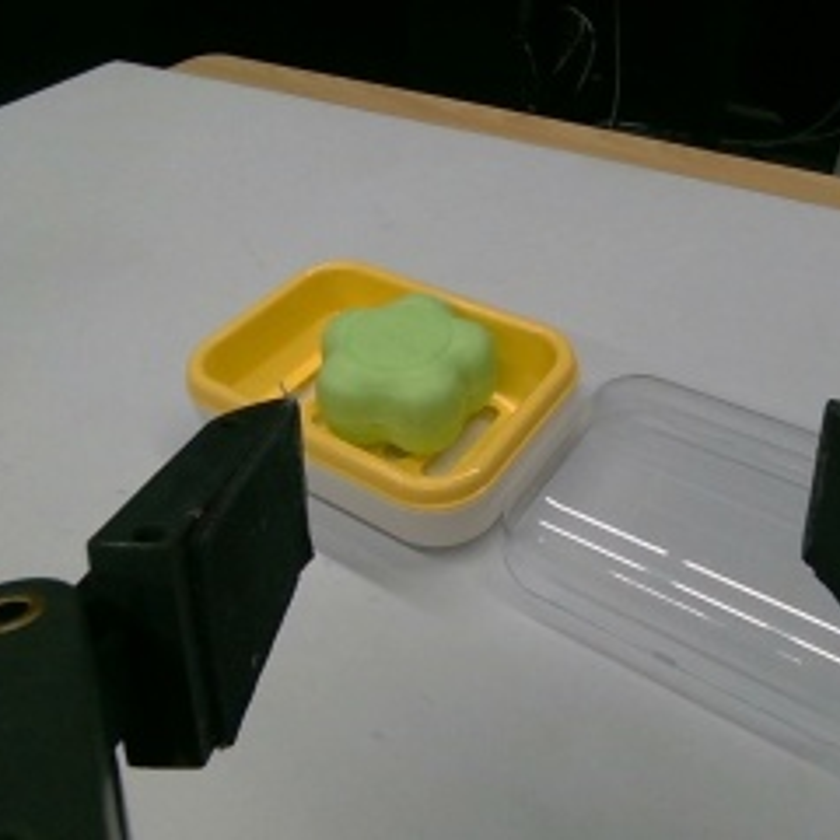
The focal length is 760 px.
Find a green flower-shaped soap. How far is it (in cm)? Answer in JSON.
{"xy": [407, 372], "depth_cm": 25.5}
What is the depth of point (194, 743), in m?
0.07
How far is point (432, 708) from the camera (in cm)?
21.8
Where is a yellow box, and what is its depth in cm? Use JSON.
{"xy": [523, 435], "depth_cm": 24.9}
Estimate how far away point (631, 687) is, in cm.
22.0
